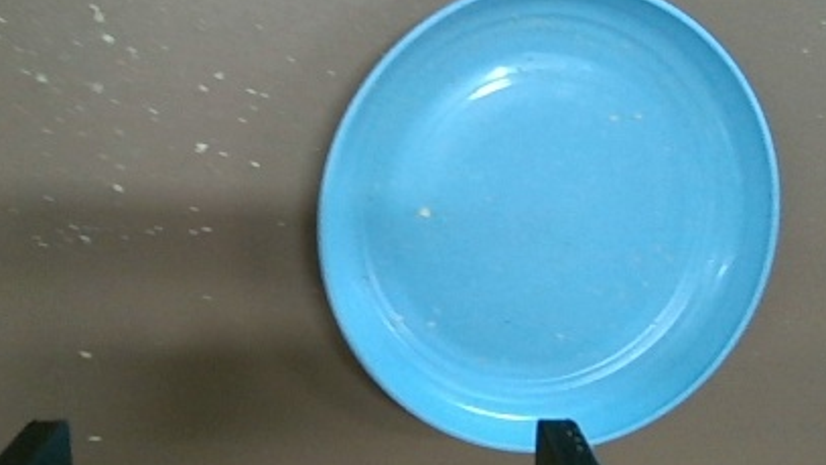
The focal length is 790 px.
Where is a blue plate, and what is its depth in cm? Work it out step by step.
Position in the image: (548, 206)
Edges: (319, 213), (778, 213)
Apparent size = 778 - 319 = 459 px
Actual size ≈ 19.8 cm
Depth = focal length × actual size / apparent size = 790 × 19.8 / 459 = 34.1 cm
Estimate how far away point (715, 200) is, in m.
0.34
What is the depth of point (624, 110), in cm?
33.9
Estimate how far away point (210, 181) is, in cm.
32.2
